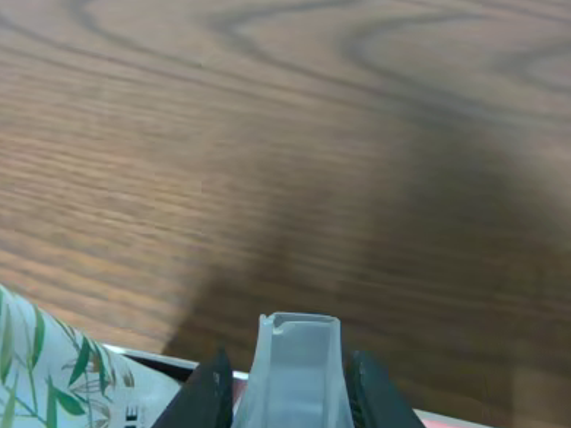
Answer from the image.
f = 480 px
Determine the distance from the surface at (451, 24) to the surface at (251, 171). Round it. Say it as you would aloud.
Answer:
seven inches
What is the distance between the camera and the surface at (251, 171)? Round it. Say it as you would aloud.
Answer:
eleven inches
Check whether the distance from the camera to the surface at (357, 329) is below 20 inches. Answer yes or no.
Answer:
yes
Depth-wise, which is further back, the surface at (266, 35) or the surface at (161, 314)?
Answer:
the surface at (266, 35)
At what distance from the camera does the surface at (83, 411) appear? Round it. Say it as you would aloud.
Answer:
four inches
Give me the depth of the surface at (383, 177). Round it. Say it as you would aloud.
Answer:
eleven inches
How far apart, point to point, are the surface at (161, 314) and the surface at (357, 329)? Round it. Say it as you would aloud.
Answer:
four inches
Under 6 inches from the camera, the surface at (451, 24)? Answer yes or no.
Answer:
no
